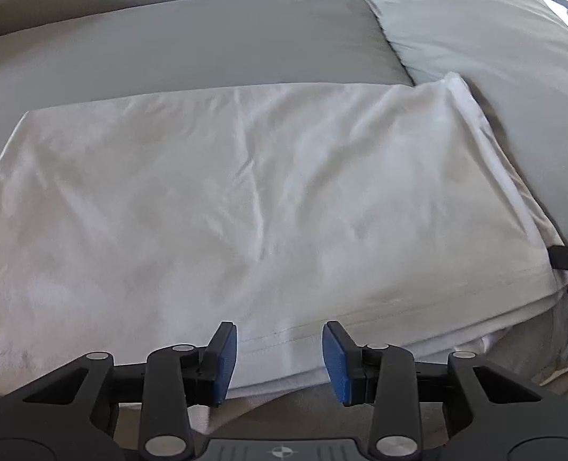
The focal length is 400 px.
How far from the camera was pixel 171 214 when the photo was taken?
25.0cm

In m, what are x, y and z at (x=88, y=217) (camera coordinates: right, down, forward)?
(-0.127, -0.009, 0.237)

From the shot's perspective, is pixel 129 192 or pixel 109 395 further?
pixel 129 192

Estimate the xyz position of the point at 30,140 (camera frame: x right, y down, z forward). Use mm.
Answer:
(-218, -78, 286)

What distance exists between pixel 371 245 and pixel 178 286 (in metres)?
0.12

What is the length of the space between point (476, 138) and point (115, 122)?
340 millimetres

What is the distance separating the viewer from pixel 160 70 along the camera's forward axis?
382 mm

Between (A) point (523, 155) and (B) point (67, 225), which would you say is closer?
(B) point (67, 225)

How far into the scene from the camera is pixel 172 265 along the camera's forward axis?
0.22 m

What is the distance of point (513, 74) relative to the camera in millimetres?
376

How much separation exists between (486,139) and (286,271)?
26.1 cm

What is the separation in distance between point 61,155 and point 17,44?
33.7cm

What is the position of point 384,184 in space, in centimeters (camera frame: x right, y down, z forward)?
(7.6, -3.5, 29.4)

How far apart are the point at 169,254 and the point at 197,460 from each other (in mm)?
176

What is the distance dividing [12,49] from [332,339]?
1.926 feet

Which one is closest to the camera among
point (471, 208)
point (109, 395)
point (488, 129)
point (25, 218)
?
point (109, 395)

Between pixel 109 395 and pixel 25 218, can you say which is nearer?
pixel 109 395

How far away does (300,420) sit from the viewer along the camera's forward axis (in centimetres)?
19.2

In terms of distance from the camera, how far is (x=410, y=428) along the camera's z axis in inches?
2.53

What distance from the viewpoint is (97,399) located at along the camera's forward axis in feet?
0.24

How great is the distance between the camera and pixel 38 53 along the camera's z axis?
1.354 ft

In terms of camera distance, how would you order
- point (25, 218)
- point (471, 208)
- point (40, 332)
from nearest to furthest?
point (40, 332)
point (25, 218)
point (471, 208)

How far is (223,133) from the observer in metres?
0.32
